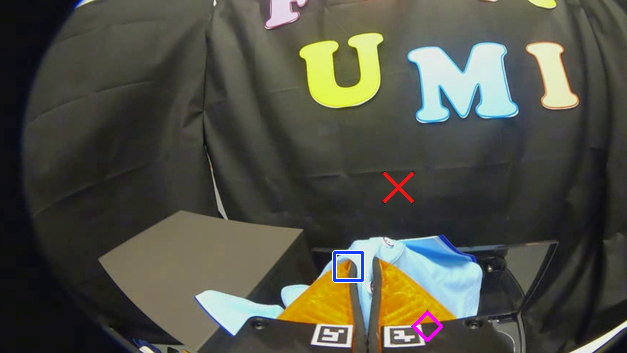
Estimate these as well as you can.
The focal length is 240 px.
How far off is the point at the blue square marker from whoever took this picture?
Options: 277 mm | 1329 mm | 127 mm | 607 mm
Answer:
127 mm
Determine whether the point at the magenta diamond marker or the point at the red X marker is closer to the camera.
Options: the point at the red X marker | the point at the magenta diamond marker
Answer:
the point at the magenta diamond marker
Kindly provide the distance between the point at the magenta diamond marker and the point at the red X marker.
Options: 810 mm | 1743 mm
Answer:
810 mm
